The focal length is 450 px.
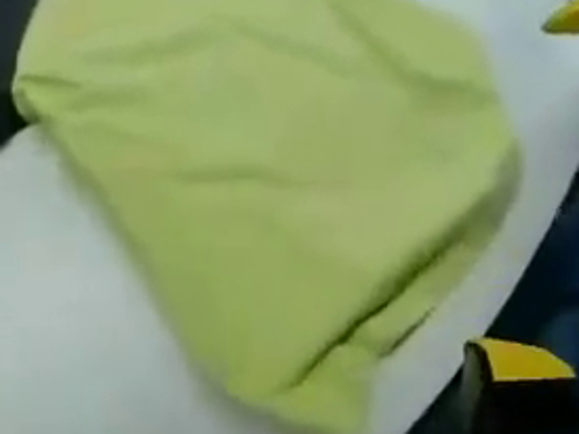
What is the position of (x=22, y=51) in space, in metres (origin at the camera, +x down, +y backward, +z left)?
(-0.105, -0.237, 0.171)

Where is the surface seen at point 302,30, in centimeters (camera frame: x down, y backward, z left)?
(-13.5, -30.7, -1.2)

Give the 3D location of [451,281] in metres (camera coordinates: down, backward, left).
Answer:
(0.037, -0.238, -0.091)

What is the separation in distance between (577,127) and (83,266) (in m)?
0.416

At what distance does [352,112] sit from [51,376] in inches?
8.92

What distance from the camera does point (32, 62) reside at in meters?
0.234

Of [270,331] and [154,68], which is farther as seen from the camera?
[154,68]

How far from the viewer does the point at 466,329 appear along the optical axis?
0.747 ft

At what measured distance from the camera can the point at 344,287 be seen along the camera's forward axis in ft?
0.719

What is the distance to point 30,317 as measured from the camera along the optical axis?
17.6 centimetres

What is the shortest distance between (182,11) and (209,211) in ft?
0.535

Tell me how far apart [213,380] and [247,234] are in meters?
0.073

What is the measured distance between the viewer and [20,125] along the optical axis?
0.217m

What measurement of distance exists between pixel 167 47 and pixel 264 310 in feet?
0.589

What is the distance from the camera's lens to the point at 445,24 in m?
0.364

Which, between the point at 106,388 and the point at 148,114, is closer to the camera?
the point at 106,388

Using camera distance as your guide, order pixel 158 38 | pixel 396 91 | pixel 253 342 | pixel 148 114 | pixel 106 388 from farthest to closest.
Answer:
pixel 396 91, pixel 158 38, pixel 148 114, pixel 253 342, pixel 106 388

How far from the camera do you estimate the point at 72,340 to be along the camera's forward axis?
0.582 feet

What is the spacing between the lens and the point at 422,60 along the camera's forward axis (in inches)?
12.79

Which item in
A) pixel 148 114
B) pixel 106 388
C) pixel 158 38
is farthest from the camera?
pixel 158 38

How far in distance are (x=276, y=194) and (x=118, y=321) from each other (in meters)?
0.103

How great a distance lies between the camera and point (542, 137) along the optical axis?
12.82 inches

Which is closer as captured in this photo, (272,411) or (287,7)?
(272,411)
